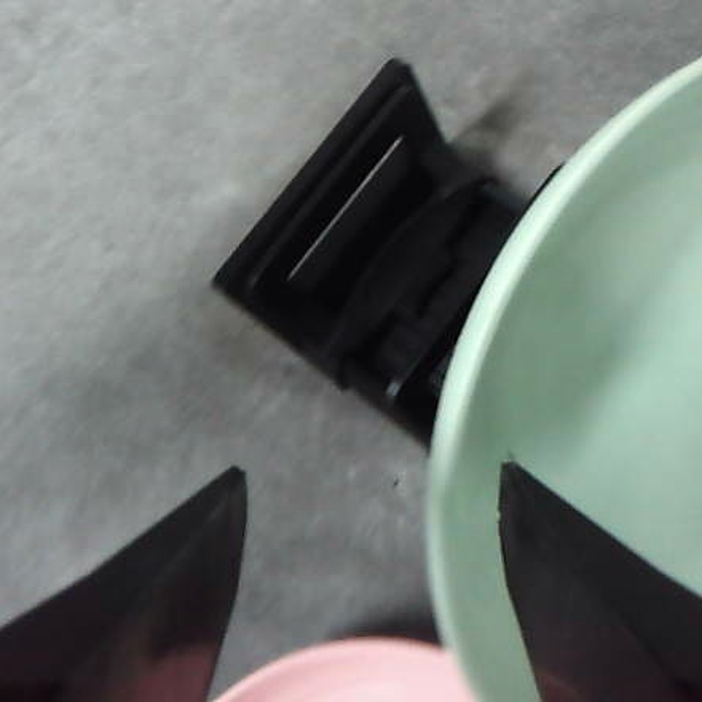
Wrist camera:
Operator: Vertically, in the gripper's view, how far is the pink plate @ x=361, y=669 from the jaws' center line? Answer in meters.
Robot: 0.147 down
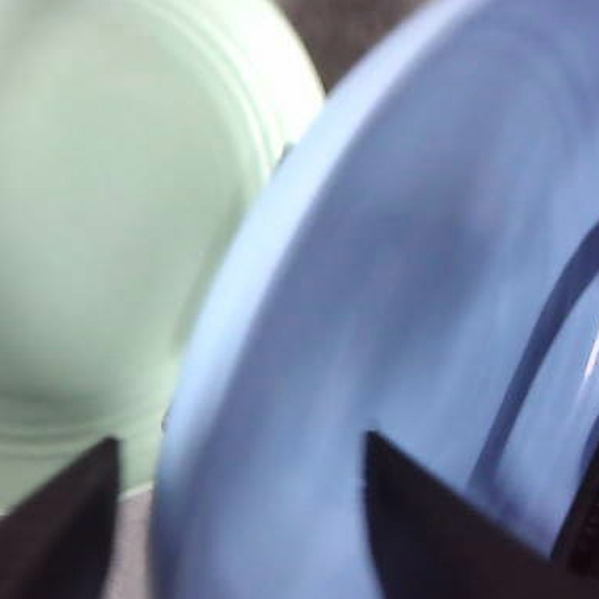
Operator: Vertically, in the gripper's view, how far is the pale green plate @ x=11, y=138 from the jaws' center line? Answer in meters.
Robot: 0.033 up
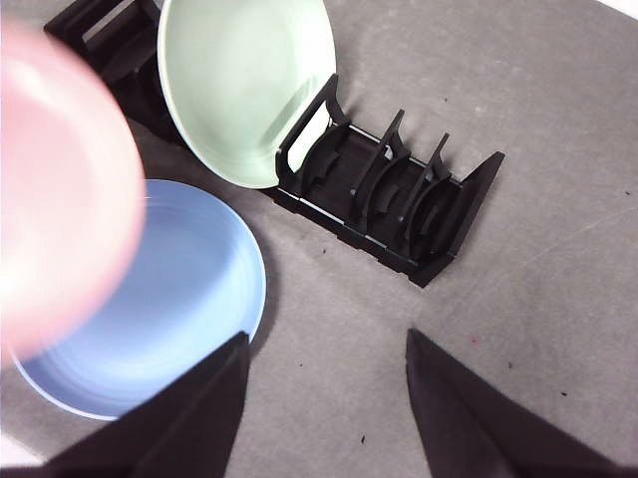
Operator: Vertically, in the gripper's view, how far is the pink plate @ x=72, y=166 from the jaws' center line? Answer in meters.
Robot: 0.014 up
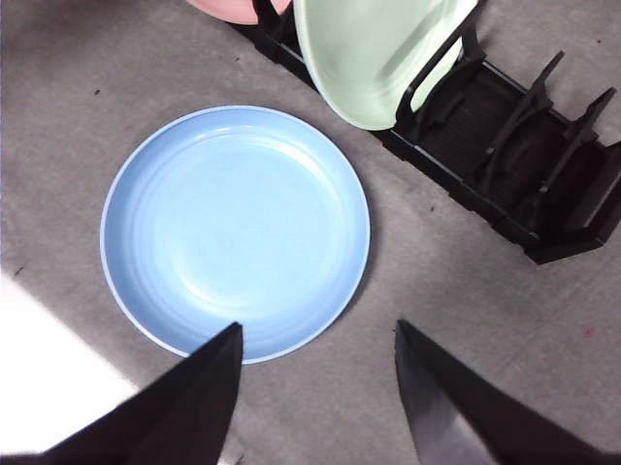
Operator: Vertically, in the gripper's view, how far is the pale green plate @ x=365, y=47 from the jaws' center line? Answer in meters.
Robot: 0.082 up
